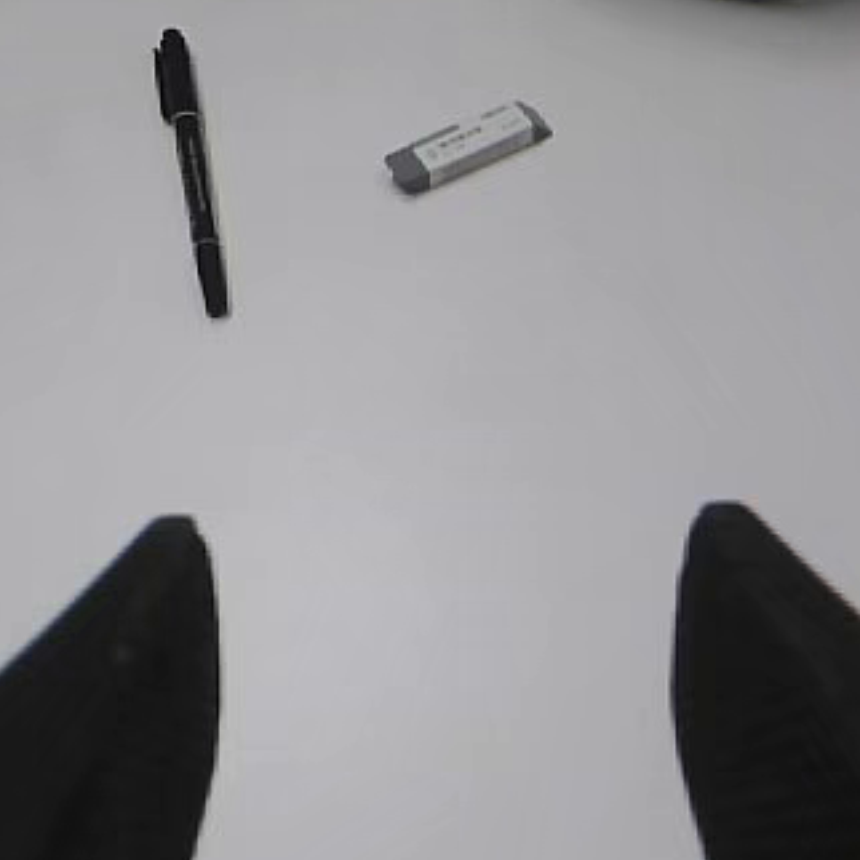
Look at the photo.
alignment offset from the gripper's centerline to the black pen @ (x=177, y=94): Left by 3.8 in and down by 1.9 in
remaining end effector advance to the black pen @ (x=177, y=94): 15.3 in
